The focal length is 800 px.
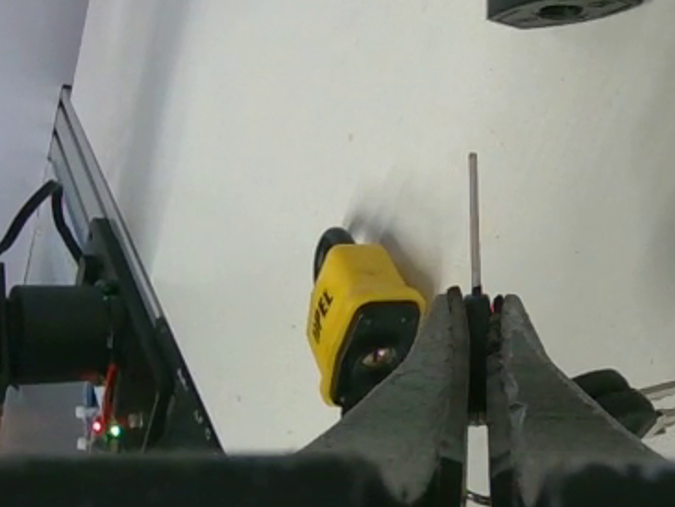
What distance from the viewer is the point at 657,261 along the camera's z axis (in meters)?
0.190

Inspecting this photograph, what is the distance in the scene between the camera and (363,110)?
31.8cm

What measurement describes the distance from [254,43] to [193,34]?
93 millimetres

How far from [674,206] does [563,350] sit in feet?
0.178

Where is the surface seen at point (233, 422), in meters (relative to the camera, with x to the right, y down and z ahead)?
(-0.048, 0.083, 0.414)

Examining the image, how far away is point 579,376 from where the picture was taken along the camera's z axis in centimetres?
20.1

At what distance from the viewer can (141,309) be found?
0.533 metres

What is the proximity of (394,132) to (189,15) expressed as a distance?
24.9cm

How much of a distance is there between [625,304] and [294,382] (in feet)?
0.619

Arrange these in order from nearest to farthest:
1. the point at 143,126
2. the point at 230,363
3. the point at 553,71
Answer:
1. the point at 553,71
2. the point at 230,363
3. the point at 143,126

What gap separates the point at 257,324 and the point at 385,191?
121 mm

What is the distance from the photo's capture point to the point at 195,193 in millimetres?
477

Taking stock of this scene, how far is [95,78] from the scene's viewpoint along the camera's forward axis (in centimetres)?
68.7

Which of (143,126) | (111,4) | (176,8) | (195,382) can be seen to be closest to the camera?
(195,382)

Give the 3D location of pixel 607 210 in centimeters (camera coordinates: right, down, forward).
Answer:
(7.2, -1.1, 20.5)

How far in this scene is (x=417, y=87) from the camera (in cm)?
28.6

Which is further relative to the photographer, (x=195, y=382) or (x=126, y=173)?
(x=126, y=173)

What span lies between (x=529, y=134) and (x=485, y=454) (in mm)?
170

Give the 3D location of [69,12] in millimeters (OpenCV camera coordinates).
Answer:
(-231, -214, 750)

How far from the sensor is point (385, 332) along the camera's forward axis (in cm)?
26.5

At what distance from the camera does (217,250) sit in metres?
0.444

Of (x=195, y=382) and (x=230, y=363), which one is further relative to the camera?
(x=195, y=382)

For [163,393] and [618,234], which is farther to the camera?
[163,393]
